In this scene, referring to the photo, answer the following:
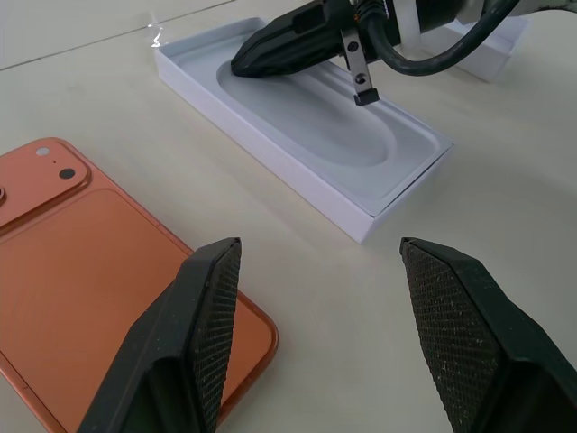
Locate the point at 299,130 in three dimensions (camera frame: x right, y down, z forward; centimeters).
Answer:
(0.7, -5.7, 23.2)

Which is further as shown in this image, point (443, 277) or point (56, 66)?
point (56, 66)

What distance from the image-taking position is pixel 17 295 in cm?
14.8

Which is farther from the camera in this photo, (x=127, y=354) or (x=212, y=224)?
(x=212, y=224)

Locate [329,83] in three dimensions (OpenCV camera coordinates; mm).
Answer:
(29, -97, 256)

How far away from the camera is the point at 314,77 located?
258 millimetres

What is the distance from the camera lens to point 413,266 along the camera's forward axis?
0.10 meters

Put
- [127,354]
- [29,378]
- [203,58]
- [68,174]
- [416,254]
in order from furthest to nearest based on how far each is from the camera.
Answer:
[203,58], [68,174], [29,378], [416,254], [127,354]

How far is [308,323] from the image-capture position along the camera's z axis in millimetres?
163

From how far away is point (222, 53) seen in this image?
0.26 meters

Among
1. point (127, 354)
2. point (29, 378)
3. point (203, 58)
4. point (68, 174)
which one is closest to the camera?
point (127, 354)

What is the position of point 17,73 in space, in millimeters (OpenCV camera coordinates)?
(-179, -95, 232)

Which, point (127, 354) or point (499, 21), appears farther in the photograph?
point (499, 21)

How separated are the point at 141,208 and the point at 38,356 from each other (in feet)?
0.25

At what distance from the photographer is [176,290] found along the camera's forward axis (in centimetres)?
7.0

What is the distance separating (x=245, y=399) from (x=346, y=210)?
0.331ft

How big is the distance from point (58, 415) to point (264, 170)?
15.0cm

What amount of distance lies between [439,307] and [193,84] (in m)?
0.20

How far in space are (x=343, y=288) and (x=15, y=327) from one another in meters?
0.14

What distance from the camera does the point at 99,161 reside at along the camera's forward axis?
0.20 m

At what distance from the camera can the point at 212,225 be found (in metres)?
0.19

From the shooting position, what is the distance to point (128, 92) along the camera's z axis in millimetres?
238

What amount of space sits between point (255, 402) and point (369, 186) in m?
0.12
